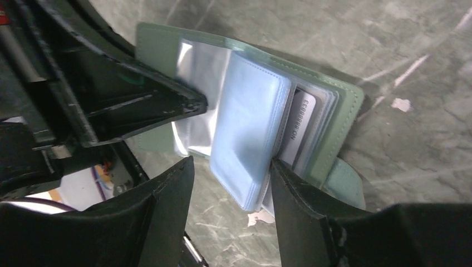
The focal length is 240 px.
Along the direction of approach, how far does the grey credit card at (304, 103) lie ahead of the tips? 13 millimetres forward.
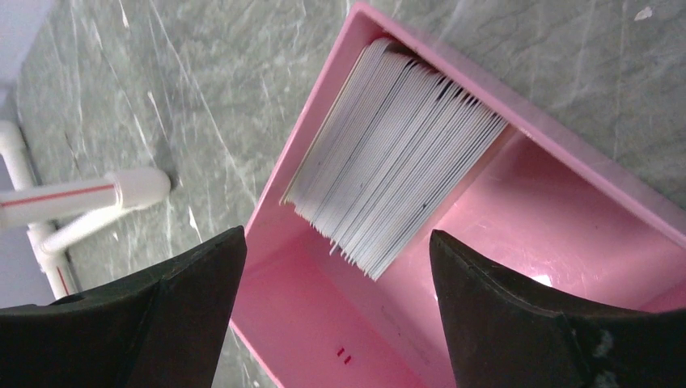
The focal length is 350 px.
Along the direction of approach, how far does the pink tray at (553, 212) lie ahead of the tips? 13 millimetres forward.
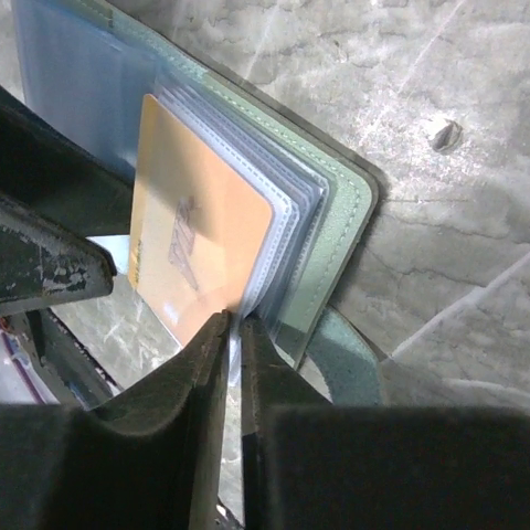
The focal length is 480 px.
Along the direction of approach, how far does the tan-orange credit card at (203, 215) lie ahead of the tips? 16 millimetres forward.
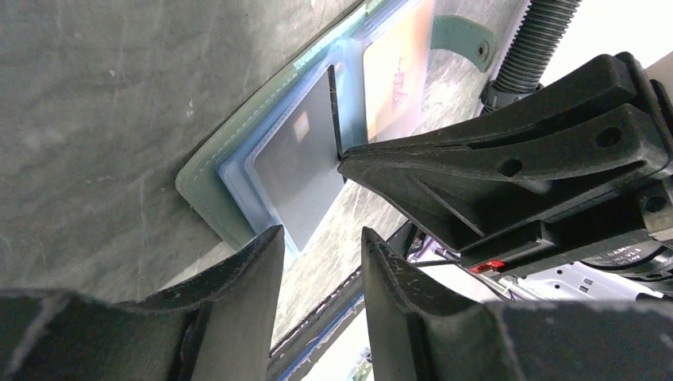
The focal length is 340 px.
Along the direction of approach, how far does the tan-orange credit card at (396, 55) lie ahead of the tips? 70 millimetres forward.
